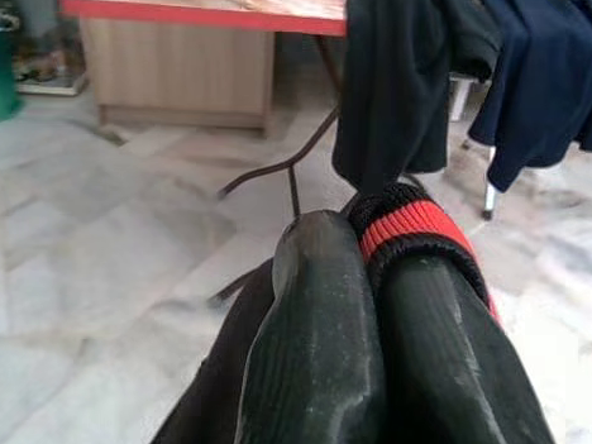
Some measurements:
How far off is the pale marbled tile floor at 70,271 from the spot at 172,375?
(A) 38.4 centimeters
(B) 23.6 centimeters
(A)
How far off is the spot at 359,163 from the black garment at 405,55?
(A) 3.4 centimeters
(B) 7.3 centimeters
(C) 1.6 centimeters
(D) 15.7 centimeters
(D)
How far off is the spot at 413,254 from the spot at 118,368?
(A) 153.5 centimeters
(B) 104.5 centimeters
(B)
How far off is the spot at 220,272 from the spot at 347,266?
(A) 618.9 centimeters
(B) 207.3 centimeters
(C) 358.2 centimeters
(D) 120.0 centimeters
(D)
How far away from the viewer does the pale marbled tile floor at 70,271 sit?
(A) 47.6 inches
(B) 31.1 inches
(A)
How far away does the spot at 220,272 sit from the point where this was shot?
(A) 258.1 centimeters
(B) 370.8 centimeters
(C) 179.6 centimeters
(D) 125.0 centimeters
(D)
